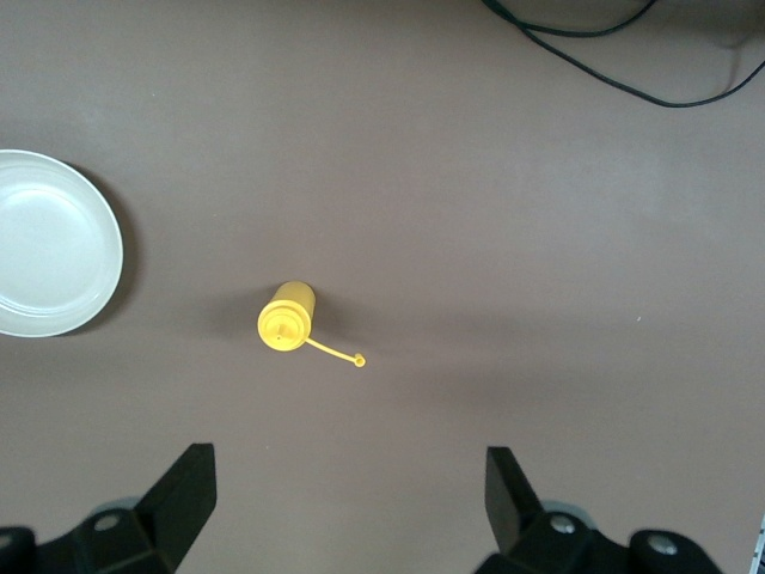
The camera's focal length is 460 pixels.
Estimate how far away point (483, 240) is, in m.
0.570
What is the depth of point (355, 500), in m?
0.608
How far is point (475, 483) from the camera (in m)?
0.624
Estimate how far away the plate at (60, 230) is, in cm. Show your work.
True span ≈ 18.4 cm
Edge pixels: (61, 163), (61, 333)
Span in pixels = 333 − 163 = 170 px
Distance from the camera = focal length × true span ÷ span in pixels = 460 × 18.4 ÷ 170 = 49.8 cm
